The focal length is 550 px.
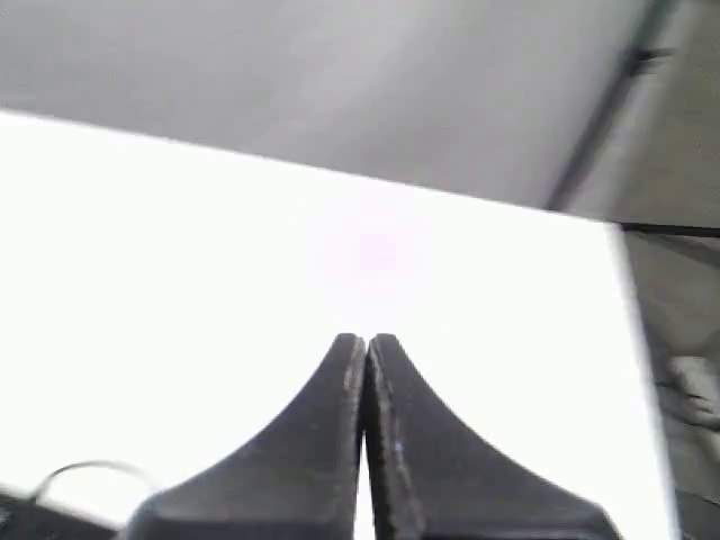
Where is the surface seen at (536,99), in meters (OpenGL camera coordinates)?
(0.284, 0.235, -0.893)

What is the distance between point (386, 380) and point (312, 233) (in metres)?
0.448

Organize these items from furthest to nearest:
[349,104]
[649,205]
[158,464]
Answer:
[649,205], [349,104], [158,464]

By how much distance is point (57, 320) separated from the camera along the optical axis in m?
0.472

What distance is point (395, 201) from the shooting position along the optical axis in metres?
0.565

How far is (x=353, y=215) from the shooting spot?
55.2 cm

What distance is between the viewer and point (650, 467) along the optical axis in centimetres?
42.8

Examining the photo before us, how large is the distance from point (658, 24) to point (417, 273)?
0.563 metres

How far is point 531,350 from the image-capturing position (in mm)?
479

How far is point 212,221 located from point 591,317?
36.3 cm

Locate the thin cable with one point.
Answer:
[75, 466]

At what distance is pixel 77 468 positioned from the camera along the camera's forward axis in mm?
411

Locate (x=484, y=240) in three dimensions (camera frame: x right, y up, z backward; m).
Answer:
(0.123, 0.006, -0.543)

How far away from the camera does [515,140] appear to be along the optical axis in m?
0.959

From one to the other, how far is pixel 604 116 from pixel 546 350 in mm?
590

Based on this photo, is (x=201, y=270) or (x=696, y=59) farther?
(x=696, y=59)

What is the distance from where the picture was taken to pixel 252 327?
478 millimetres

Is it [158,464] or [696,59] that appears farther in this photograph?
[696,59]
